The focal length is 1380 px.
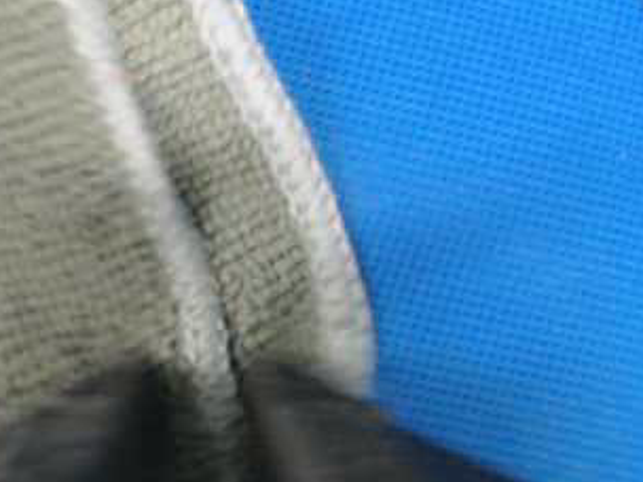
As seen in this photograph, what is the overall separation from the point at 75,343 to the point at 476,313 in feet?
0.155

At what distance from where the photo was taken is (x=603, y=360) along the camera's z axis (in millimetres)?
165

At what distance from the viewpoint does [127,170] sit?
0.166 meters

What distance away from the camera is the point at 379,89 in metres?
0.162

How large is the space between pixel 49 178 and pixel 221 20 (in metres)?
0.028

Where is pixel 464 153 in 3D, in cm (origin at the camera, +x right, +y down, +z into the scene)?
(1.6, -1.0, 16.3)

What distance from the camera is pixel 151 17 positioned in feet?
0.556

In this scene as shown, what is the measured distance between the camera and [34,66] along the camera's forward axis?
0.546 ft

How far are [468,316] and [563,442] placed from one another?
0.77 inches

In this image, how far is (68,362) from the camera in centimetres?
16.1

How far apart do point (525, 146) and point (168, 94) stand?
4.3cm

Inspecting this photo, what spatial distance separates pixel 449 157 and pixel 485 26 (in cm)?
1.6

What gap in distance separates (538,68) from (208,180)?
0.134ft

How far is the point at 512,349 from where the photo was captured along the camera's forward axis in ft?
0.534

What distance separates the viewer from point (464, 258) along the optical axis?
6.39 inches

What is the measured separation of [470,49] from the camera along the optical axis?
0.165 m

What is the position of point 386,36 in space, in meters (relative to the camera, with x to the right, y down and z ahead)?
(0.007, -0.023, 0.163)

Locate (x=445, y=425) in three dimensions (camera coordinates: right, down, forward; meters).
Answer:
(0.015, 0.022, 0.167)
